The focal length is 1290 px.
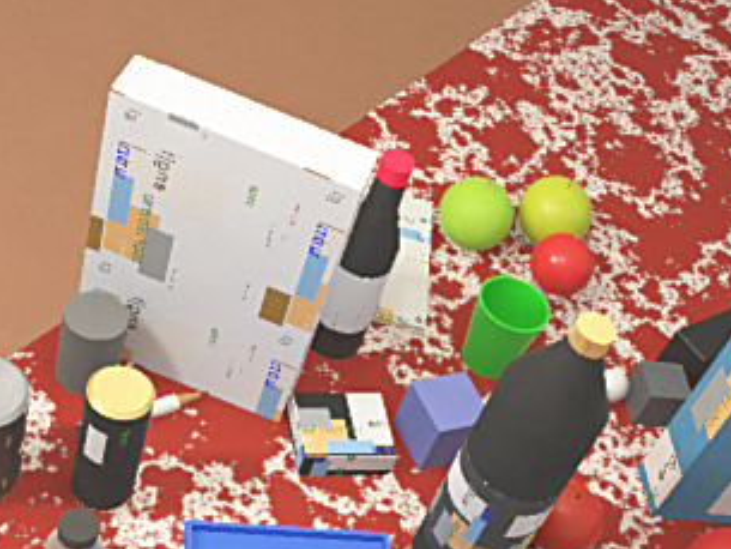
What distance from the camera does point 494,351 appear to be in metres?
1.262

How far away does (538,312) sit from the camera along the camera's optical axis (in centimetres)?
128.1

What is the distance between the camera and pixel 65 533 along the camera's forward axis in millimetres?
922

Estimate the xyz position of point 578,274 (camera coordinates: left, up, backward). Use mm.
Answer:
(-226, -1, -1372)

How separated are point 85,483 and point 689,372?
2.130 feet

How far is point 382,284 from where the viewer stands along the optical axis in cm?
119.9

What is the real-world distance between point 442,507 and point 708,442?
0.859 feet

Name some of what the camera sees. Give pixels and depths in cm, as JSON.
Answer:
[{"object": "can", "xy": [111, 437], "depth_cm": 99.1}, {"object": "box", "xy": [339, 435], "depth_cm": 115.5}]

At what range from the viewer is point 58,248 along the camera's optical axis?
219.3 cm

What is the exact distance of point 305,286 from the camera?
3.495 feet

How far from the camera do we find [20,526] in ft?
3.394

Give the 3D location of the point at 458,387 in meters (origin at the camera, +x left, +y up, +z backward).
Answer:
(-0.087, -0.105, -1.194)

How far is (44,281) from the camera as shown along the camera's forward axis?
2131mm
